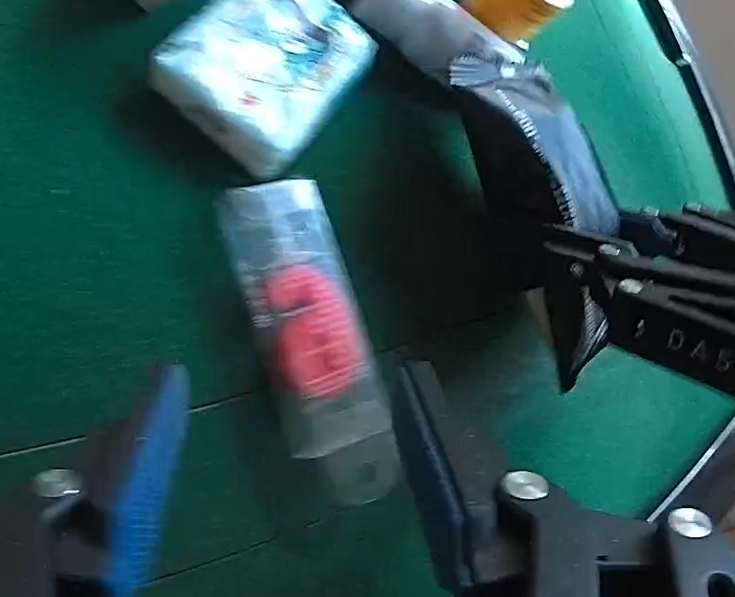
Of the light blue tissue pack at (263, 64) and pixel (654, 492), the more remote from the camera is pixel (654, 492).
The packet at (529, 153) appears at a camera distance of 200 millimetres.
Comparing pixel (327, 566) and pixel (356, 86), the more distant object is pixel (356, 86).
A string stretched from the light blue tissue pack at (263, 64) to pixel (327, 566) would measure 173 millimetres.
